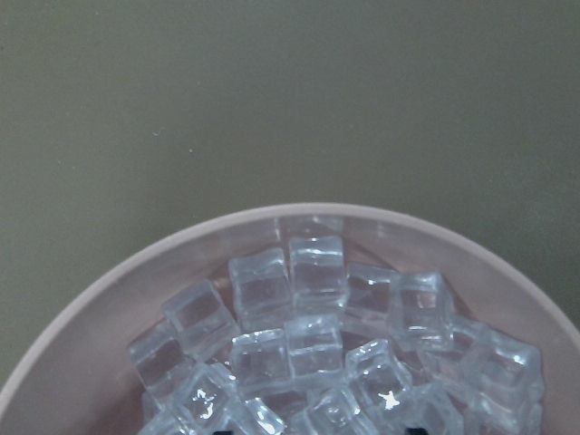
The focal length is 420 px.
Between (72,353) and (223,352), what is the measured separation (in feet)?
0.173

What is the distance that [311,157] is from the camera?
22.2cm

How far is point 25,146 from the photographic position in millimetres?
213

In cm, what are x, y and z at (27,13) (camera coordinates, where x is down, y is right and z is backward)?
(-10.7, -13.5, -21.5)

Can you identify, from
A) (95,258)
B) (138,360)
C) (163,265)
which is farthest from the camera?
(95,258)

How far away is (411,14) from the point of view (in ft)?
0.752

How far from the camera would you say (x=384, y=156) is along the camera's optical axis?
0.737 ft

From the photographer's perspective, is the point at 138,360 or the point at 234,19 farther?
the point at 234,19

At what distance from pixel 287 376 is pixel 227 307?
0.036 m

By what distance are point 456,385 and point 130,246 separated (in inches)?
6.39

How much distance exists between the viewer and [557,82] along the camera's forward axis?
0.764 feet

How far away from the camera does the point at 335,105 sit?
22.4 cm

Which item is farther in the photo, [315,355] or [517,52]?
[517,52]

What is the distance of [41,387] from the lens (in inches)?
5.06

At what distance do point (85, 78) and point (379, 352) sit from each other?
195 millimetres

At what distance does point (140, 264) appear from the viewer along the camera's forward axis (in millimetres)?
126

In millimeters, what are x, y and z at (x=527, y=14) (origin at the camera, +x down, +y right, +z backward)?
(-115, 132, -234)

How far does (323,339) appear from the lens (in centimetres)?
16.4

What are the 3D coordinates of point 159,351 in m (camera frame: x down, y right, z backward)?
(0.050, -0.050, -0.162)

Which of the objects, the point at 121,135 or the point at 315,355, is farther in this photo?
the point at 121,135

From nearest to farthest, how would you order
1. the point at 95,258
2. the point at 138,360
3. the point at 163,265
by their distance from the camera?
the point at 163,265 → the point at 138,360 → the point at 95,258

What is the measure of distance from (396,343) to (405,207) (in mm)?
82

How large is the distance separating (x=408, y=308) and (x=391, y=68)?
13.3cm
